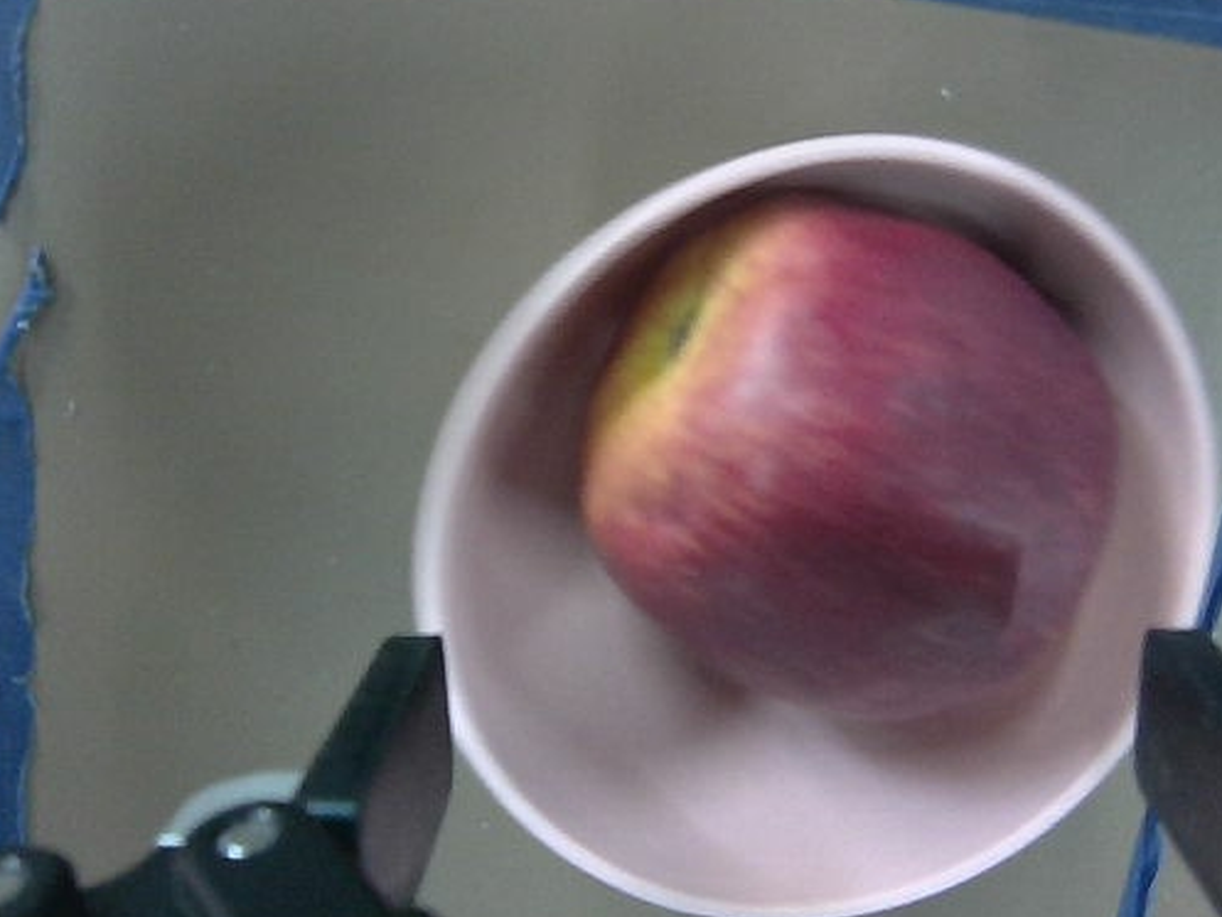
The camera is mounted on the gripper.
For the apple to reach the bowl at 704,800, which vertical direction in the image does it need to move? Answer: down
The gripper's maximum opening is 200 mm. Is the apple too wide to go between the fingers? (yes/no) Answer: no
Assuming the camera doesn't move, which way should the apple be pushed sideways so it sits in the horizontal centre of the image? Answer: left
